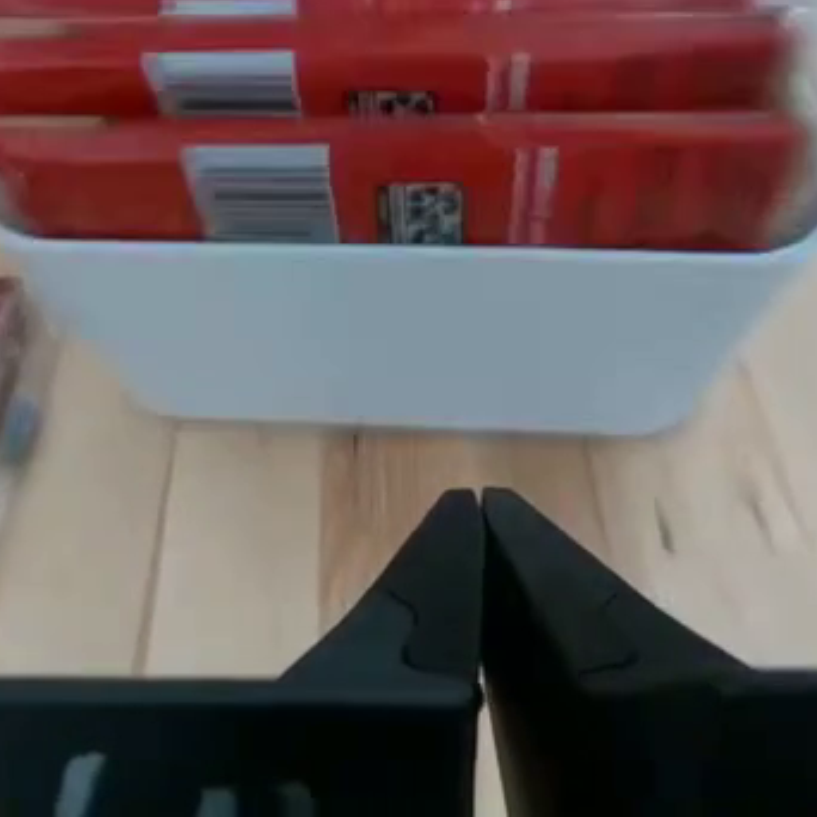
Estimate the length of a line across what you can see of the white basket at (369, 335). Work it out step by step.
True span ≈ 16.8 cm
Opposite edges: (70, 331), (767, 302)
Span in the image = √((767 − 70)² + (331 − 302)²) = 698 px
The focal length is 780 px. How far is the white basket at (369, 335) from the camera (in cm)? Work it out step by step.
Distance from the camera = focal length × true span / span in the image = 780 × 16.8 / 698 = 18.8 cm
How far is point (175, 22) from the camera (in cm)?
15.1
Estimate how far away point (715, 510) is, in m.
0.213
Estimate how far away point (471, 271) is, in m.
0.164
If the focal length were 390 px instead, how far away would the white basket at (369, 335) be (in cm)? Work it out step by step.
Distance from the camera = focal length × true span / span in the image = 390 × 16.8 / 698 = 9.4 cm
